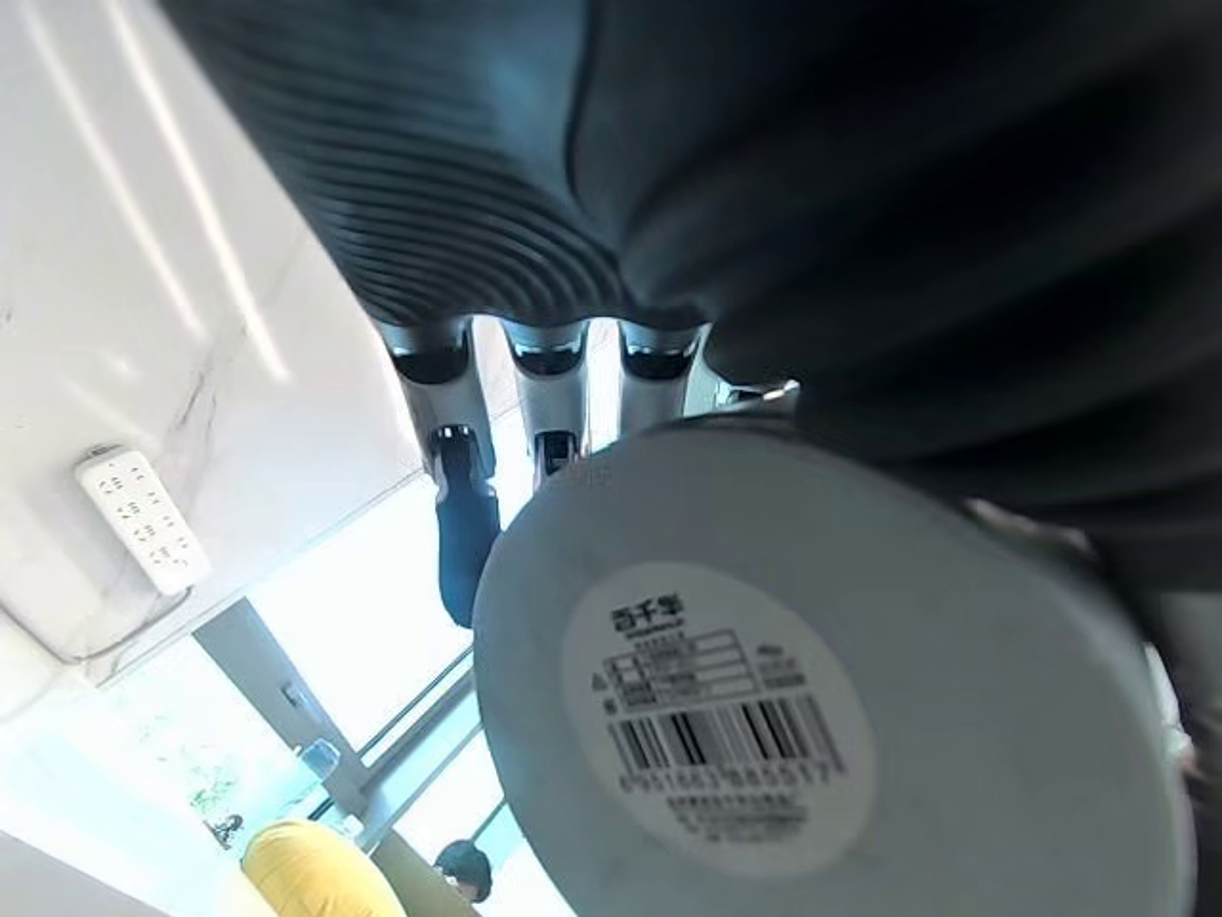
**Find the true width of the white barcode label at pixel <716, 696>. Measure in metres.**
About 0.048 m.

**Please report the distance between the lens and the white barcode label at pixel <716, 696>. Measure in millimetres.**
About 82 mm.

